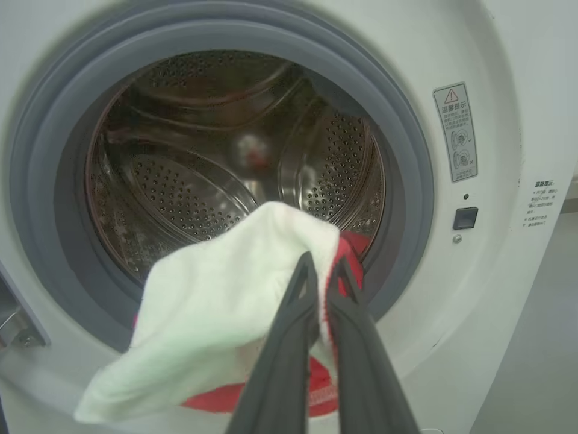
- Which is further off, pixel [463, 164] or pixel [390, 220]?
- Pixel [390, 220].
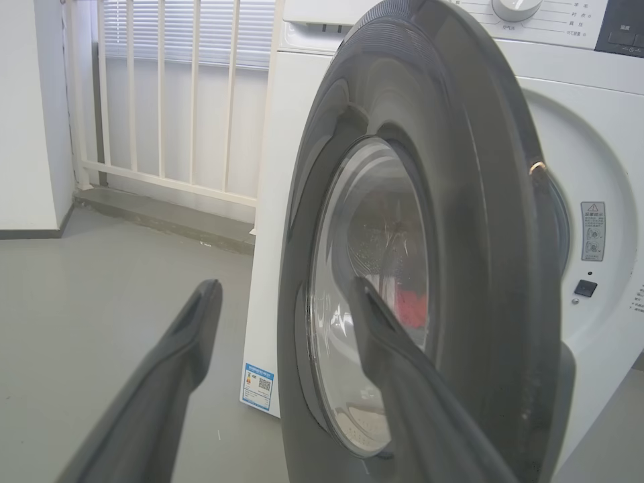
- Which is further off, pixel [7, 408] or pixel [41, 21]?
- Pixel [41, 21].
